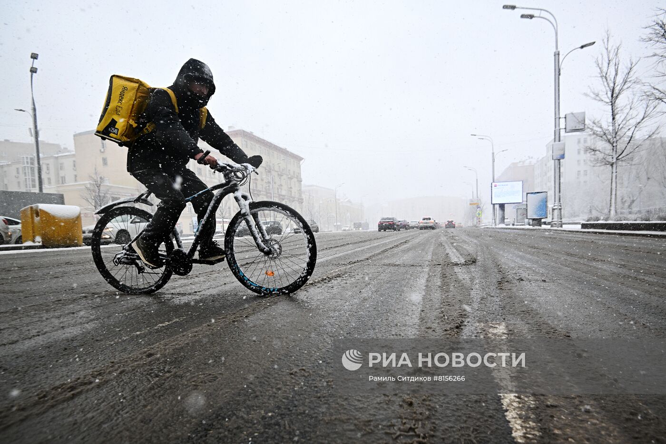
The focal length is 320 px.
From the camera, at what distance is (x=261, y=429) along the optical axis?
85 cm

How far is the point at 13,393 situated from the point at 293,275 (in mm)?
1823

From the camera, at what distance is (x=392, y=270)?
3.64 metres

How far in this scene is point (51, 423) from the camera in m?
0.89

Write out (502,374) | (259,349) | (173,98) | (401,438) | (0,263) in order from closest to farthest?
(401,438) → (502,374) → (259,349) → (173,98) → (0,263)

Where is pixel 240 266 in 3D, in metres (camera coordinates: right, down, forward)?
(-0.74, 0.36, 2.61)

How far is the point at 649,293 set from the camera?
2.29 metres

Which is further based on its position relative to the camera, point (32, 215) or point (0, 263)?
point (32, 215)

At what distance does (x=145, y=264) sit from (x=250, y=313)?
125 centimetres

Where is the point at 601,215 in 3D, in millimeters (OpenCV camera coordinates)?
(15771, -364, 18984)

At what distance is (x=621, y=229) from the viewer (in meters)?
12.9

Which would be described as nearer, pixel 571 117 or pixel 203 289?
pixel 203 289

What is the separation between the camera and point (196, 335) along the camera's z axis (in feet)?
5.23

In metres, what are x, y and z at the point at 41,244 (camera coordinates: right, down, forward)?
(-9.09, 0.71, 10.06)

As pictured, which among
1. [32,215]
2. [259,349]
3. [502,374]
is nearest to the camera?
[502,374]

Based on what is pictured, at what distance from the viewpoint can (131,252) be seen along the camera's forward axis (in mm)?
2762

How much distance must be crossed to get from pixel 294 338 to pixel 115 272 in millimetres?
2248

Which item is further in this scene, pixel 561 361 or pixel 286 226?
pixel 286 226

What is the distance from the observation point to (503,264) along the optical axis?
12.8ft

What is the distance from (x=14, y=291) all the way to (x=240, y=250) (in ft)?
7.24

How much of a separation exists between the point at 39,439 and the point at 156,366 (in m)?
0.43

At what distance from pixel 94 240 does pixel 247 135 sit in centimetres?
5679

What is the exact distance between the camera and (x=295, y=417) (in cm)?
91
